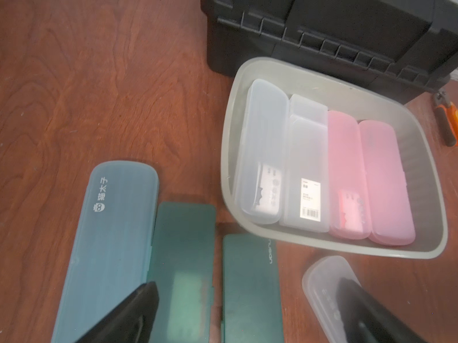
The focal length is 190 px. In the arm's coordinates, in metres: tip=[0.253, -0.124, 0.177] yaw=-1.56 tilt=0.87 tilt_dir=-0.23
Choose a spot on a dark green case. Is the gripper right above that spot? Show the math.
Dark green case: at (252, 309)
Spot straight below the gripper: (213, 269)
Gap right in the picture ≈ 0.044 m
Gap up in the picture ≈ -0.038 m
Picture right, in the arm's axes = (cos(yaw), sin(yaw)) = (cos(-1.56), sin(-1.56)) = (0.011, -1.000)
Picture up, in the arm's axes = (-sin(yaw), cos(yaw)) = (1.000, 0.011)
Move = gap right * picture right + gap up * picture up = 0.044 * (0.011, -1.000) + (-0.038) * (1.000, 0.011) = (-0.038, -0.044) m
Goal = tip + move = (0.253, -0.124) + (-0.038, -0.044) = (0.215, -0.168) m
Length of the move = sqrt((-0.038)^2 + (-0.044)^2) = 0.058 m
Lined up (within 0.02 m)? 0.058 >= 0.02, so no
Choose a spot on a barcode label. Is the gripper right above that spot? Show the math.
Barcode label: at (310, 202)
Spot straight below the gripper: (213, 269)
Gap right in the picture ≈ 0.130 m
Gap up in the picture ≈ 0.082 m
Picture right, in the arm's axes = (cos(yaw), sin(yaw)) = (cos(-1.56), sin(-1.56)) = (0.011, -1.000)
Picture up, in the arm's axes = (-sin(yaw), cos(yaw)) = (1.000, 0.011)
Move = gap right * picture right + gap up * picture up = 0.130 * (0.011, -1.000) + 0.082 * (1.000, 0.011) = (0.083, -0.129) m
Goal = tip + move = (0.253, -0.124) + (0.083, -0.129) = (0.336, -0.253) m
Length of the move = sqrt(0.083^2 + (-0.129)^2) = 0.153 m
Lined up (within 0.02 m)? 0.153 >= 0.02, so no
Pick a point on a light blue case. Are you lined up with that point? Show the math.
Light blue case: at (112, 248)
Spot straight below the gripper: (213, 269)
Gap right in the picture ≈ -0.113 m
Gap up in the picture ≈ 0.023 m
Picture right, in the arm's axes = (cos(yaw), sin(yaw)) = (cos(-1.56), sin(-1.56)) = (0.011, -1.000)
Picture up, in the arm's axes = (-sin(yaw), cos(yaw)) = (1.000, 0.011)
Move = gap right * picture right + gap up * picture up = -0.113 * (0.011, -1.000) + 0.023 * (1.000, 0.011) = (0.022, 0.113) m
Goal = tip + move = (0.253, -0.124) + (0.022, 0.113) = (0.275, -0.011) m
Length of the move = sqrt(0.022^2 + 0.113^2) = 0.115 m
Lined up (within 0.02 m)? 0.115 >= 0.02, so no
